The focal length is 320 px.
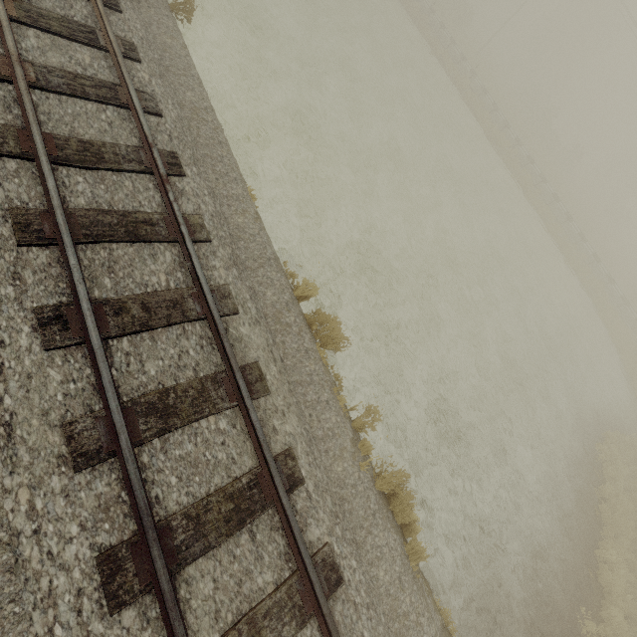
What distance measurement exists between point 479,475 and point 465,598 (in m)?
2.79

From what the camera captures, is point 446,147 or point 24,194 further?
point 446,147

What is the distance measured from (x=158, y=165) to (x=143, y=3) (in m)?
5.45

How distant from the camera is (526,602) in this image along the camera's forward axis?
7395mm

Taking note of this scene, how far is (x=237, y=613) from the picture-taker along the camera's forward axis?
12.1ft

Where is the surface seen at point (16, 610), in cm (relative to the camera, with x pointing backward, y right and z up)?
(-290, -275, -266)

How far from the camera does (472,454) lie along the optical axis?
8.69m

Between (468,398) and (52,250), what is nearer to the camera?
(52,250)

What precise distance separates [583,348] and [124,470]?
22.5 metres

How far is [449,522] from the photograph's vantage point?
720cm

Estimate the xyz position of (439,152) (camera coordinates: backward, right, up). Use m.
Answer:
(-18.69, 7.10, 9.72)

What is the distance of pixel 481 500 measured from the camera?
8078 mm

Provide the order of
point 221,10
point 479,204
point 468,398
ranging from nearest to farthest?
point 468,398 < point 221,10 < point 479,204

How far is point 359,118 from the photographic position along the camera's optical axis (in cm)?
1457

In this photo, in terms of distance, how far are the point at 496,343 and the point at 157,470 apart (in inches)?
484

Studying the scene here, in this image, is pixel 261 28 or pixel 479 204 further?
pixel 479 204

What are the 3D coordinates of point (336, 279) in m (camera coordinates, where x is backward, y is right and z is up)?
(-8.85, 0.51, 1.09)

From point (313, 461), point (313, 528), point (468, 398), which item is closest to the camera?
point (313, 528)

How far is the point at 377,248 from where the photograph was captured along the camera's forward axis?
10727mm

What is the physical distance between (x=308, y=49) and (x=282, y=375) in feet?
52.9

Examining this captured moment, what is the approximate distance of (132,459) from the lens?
353cm

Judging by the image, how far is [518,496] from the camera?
896 cm

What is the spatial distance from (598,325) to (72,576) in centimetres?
2893
